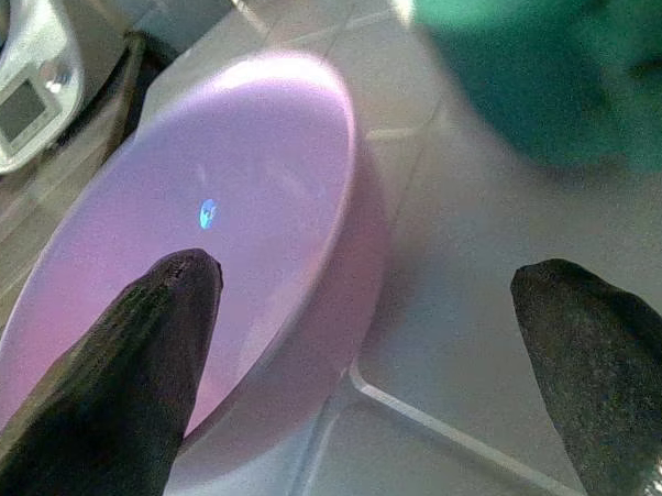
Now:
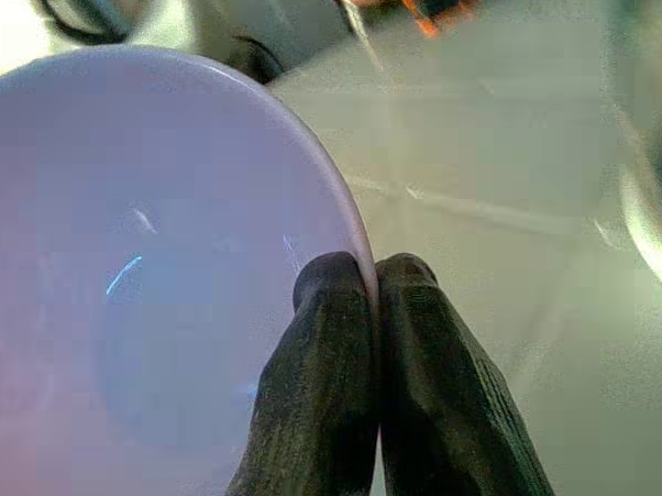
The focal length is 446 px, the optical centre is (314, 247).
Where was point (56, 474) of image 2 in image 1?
out of view
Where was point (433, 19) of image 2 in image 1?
out of view
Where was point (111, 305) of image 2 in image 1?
out of view
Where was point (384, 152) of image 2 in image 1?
hidden
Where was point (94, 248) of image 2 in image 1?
out of view
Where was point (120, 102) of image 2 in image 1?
out of view
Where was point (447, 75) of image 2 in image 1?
[320, 21]
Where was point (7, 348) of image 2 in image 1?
out of view
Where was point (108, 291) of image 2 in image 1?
out of view
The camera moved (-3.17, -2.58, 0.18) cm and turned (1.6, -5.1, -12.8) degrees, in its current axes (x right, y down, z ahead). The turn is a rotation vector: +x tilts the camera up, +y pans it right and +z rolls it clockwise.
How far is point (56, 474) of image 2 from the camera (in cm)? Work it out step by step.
Match in image 1: out of view, so can't triangulate
Depth by eye ≈ 13.5 cm
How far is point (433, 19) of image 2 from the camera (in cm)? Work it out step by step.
Match in image 1: out of view, so can't triangulate
Depth by eye ≈ 44.7 cm
